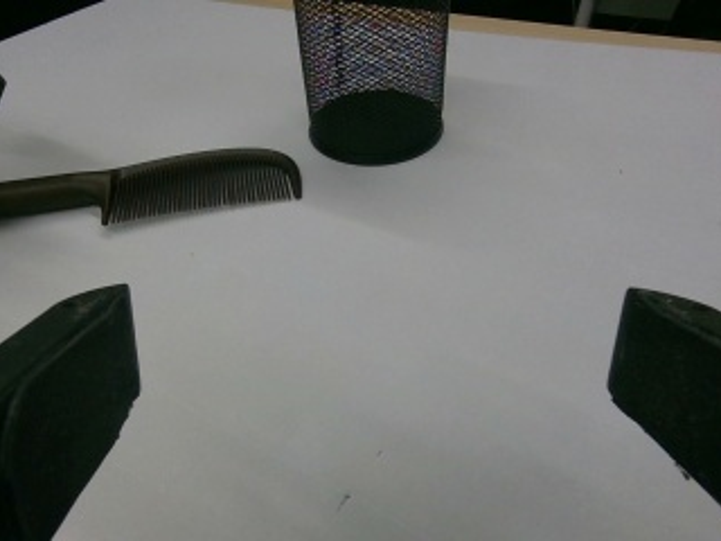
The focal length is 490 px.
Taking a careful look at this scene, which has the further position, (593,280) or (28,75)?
(28,75)

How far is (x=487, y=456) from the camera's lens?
0.530 ft

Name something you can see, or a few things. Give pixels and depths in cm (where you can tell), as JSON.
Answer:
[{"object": "black mesh cup", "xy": [370, 77]}, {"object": "comb", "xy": [131, 188], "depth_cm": 26.1}]

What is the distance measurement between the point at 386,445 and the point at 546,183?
16.7 centimetres

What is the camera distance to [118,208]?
25.3 cm

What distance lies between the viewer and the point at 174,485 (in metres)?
0.16

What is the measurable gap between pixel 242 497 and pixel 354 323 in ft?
0.26

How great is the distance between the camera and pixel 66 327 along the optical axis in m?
0.07

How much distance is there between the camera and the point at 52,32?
473 mm

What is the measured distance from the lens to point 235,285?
219 mm

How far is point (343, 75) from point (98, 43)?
1.085 feet

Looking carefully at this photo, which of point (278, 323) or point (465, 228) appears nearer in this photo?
point (278, 323)

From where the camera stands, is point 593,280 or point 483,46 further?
point 483,46

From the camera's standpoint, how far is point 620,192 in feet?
0.83

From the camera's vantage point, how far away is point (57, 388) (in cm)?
6.1

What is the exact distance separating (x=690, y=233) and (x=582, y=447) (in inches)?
5.01

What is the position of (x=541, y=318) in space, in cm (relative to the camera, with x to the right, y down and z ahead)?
(7.2, 1.9, 20.0)

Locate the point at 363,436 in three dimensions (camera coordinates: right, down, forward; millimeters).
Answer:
(1, 56, 167)
